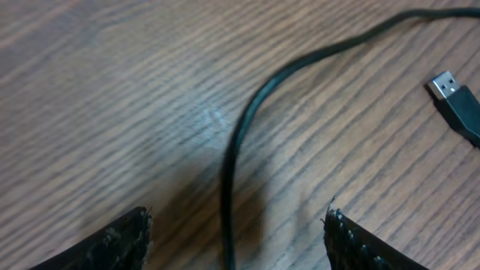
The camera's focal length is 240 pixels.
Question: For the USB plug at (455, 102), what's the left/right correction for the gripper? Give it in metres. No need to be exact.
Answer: 0.12 metres right

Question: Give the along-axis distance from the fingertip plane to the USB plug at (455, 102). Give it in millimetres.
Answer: ~60 millimetres

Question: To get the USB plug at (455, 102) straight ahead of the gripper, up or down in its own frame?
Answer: up

